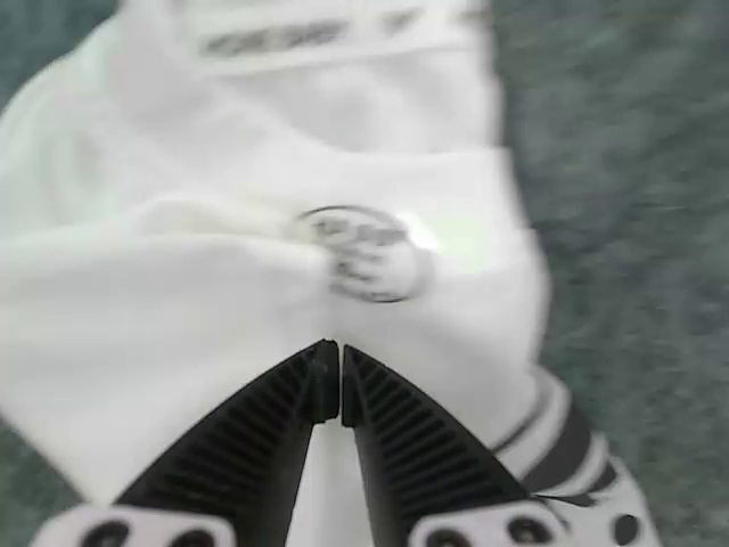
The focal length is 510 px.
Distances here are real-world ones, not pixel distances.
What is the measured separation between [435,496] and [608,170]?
8.4cm

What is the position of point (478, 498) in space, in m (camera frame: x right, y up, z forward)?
(0.017, -0.036, 0.083)

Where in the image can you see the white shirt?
(228, 274)

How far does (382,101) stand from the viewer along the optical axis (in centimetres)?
10.4

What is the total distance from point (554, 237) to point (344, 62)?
0.215ft

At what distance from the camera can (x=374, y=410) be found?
0.106 meters

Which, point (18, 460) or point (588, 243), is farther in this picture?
point (18, 460)

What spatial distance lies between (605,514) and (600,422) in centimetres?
3.0

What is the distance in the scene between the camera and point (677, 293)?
136 millimetres

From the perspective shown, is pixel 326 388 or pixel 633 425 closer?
pixel 326 388

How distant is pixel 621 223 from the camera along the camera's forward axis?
12.7cm

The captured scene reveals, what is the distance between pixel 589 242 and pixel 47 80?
0.421 ft

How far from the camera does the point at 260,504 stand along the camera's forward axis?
0.273ft

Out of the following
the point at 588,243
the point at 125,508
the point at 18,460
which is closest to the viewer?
the point at 125,508

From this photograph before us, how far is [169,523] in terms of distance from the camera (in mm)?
71

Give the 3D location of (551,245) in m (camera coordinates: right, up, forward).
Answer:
(0.044, 0.007, 0.129)

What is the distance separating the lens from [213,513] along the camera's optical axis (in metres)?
0.079

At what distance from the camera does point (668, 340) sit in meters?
0.142
